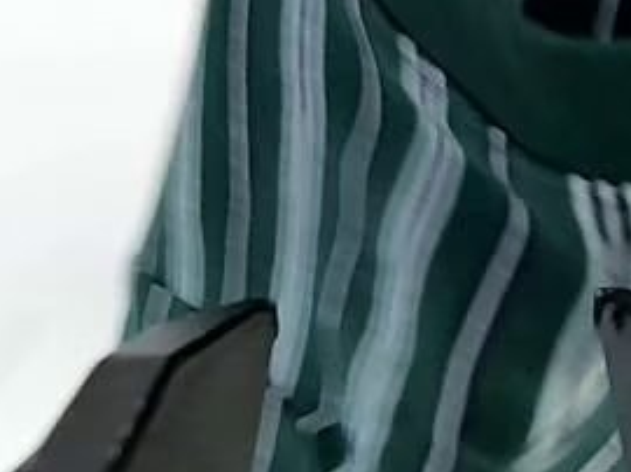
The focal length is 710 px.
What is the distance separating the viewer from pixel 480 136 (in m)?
0.101

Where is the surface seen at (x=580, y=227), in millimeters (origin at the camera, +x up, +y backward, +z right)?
(1, -98, 38)

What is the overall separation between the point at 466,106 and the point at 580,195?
2.1cm

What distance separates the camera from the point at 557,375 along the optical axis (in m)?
0.116

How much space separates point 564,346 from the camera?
11.2 centimetres

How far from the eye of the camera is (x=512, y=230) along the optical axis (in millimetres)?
105

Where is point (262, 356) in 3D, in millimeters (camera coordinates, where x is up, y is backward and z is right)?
(-16, -98, -7)

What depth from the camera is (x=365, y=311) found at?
13.6cm

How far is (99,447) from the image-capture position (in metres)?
0.068

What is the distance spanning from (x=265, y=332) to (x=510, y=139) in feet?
0.142

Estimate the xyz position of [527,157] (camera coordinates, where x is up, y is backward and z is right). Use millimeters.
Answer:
(11, -97, 30)

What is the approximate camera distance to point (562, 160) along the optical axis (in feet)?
0.308

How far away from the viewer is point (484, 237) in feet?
0.358

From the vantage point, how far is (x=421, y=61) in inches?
4.11
